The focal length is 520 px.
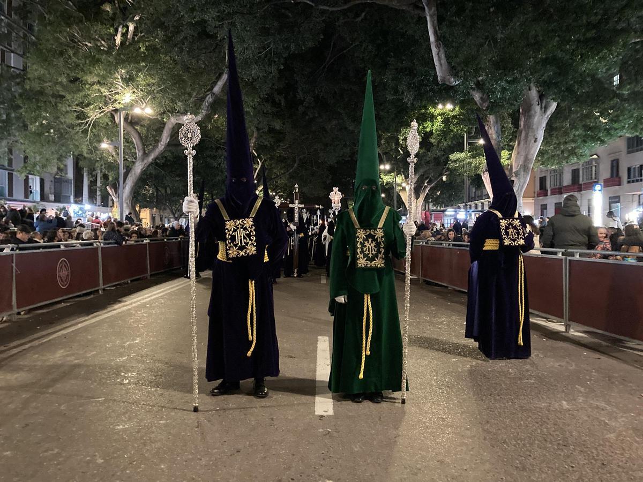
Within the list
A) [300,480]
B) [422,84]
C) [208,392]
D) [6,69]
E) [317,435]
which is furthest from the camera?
[6,69]

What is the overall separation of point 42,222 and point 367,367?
49.5 feet

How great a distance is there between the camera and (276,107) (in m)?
28.2

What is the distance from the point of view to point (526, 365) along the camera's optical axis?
6164 millimetres

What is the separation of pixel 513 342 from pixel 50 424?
16.5 feet

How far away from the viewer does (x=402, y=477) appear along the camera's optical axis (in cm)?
339

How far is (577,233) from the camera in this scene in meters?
9.02

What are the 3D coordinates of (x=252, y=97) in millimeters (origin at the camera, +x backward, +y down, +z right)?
(-22984, -6332, -3042)

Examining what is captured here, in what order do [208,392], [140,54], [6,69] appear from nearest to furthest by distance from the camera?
[208,392], [140,54], [6,69]

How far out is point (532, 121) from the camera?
1764 centimetres

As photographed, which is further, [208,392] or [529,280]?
[529,280]

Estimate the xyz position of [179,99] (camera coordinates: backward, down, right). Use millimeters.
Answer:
(-20953, -5686, -5707)

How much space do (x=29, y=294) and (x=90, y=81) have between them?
14304 mm

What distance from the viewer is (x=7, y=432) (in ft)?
13.4

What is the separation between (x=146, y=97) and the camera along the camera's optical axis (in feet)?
69.3

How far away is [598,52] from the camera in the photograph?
1394 centimetres

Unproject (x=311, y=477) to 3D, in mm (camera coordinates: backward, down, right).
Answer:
(-3373, 1534, -64)

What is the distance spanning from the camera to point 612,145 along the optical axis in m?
40.5

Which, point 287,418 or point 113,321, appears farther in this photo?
point 113,321

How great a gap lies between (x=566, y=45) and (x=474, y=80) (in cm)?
245

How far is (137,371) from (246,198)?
2.43 meters

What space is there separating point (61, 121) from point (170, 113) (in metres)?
5.59

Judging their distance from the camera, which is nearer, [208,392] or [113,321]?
[208,392]
